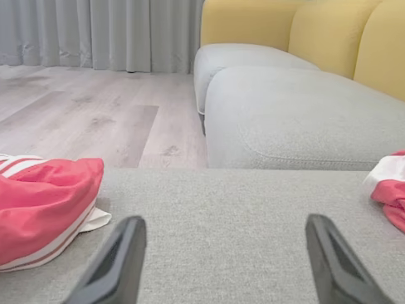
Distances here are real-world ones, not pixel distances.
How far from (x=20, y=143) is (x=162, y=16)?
228.0 cm

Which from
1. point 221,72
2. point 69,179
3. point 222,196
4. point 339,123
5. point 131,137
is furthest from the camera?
point 131,137

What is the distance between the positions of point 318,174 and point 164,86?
273.8cm

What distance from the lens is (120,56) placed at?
3733 mm

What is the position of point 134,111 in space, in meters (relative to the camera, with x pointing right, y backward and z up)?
(-0.380, -2.330, 0.221)

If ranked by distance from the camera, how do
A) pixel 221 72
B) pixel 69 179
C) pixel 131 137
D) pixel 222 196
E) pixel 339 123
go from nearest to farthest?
pixel 69 179, pixel 222 196, pixel 339 123, pixel 221 72, pixel 131 137

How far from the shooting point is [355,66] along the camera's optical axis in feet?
5.831

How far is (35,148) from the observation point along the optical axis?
1.673 m

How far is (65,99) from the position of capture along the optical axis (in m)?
2.561

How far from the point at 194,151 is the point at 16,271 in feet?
4.746

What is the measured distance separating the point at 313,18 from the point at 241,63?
2.694 ft

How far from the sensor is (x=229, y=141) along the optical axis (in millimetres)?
864

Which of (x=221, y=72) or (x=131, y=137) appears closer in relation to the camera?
(x=221, y=72)

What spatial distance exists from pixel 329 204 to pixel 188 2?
3.512 metres

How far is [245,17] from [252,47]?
36.3 cm

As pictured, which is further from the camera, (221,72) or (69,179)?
(221,72)

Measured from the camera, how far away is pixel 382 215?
1.232 ft

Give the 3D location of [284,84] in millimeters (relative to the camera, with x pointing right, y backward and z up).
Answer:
(240, -1191, 194)

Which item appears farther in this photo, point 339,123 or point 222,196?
point 339,123

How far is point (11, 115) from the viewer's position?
2122 millimetres

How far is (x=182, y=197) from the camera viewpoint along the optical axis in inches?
16.12

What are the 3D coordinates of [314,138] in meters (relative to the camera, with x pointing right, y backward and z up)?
(0.204, -0.739, 0.023)

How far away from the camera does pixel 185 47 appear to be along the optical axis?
3.747 m
